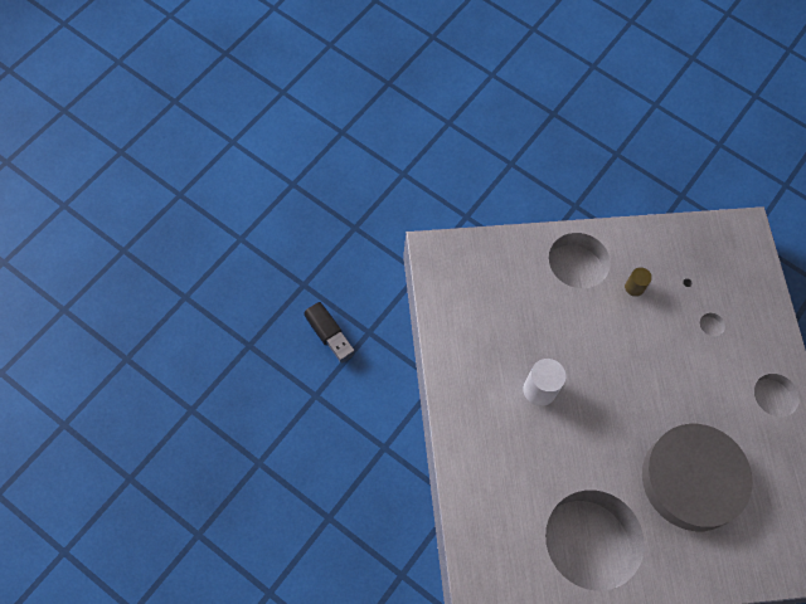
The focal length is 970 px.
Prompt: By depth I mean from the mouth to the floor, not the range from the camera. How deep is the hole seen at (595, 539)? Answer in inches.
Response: 1

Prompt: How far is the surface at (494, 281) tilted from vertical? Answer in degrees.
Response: 90

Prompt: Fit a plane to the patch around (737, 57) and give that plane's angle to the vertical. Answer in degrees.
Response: 90

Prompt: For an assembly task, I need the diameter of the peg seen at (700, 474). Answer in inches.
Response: 2

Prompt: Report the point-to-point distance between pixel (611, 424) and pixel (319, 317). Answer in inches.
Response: 6

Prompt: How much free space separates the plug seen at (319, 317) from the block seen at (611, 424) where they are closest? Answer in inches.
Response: 1

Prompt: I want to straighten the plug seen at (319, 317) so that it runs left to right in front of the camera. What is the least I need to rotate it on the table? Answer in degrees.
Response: 55

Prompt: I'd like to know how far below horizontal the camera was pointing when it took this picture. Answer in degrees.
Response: 66

